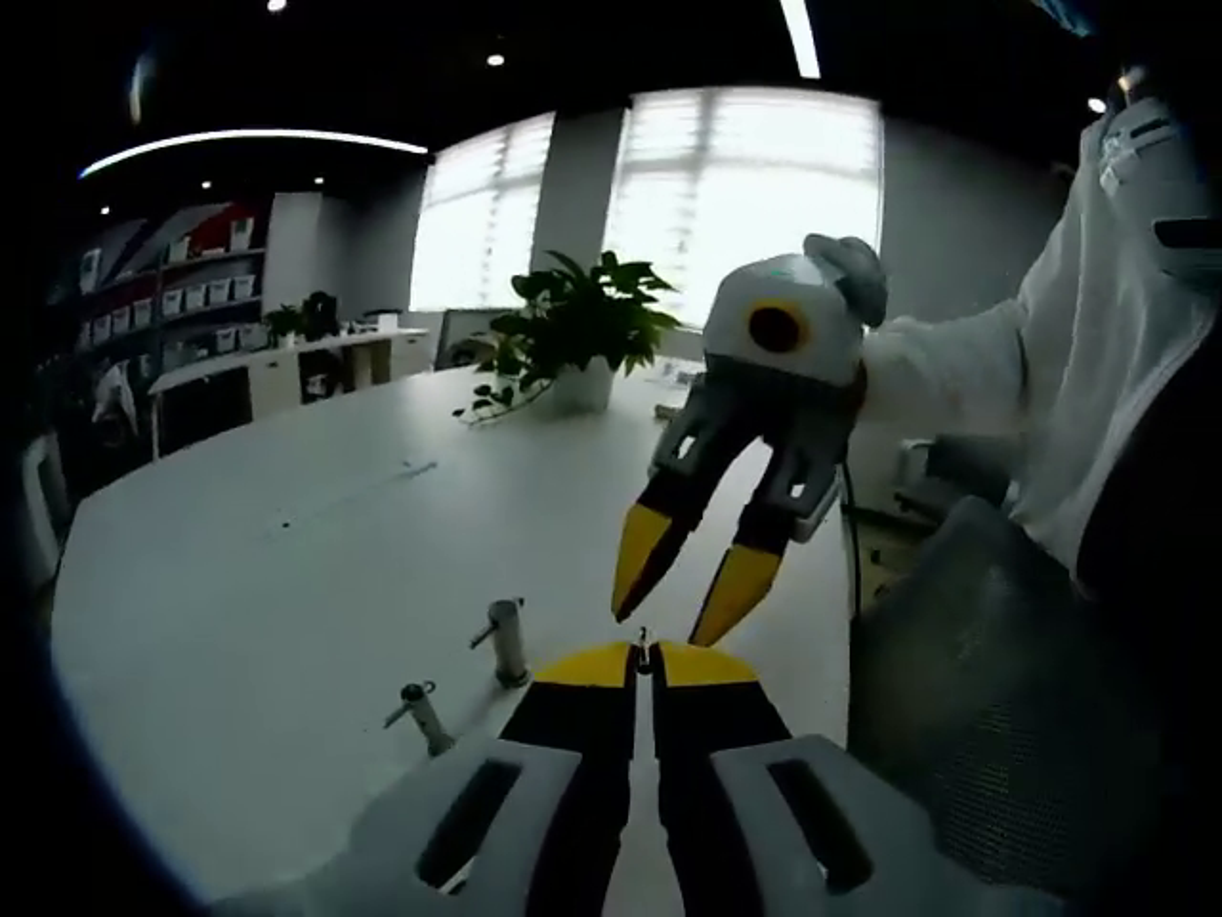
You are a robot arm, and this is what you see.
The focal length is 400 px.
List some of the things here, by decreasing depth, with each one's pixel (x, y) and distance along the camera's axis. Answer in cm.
1. black mesh chair: [466, 339], 189.1 cm
2. green potted plant: [575, 327], 79.9 cm
3. metal cylinder with pin: [503, 625], 21.8 cm
4. metal cylinder with pin: [413, 698], 15.3 cm

